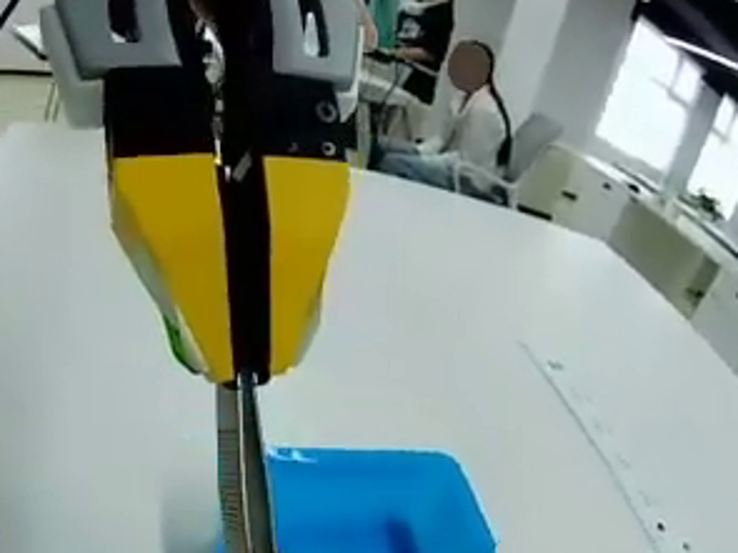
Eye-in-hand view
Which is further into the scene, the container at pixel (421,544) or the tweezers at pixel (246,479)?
container
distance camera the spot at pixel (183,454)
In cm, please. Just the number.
26.3
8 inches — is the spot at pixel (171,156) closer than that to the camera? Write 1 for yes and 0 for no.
1
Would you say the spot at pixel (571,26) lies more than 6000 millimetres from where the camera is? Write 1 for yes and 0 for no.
0
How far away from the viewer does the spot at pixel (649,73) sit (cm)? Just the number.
445.6
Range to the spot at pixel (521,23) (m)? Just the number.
3.974
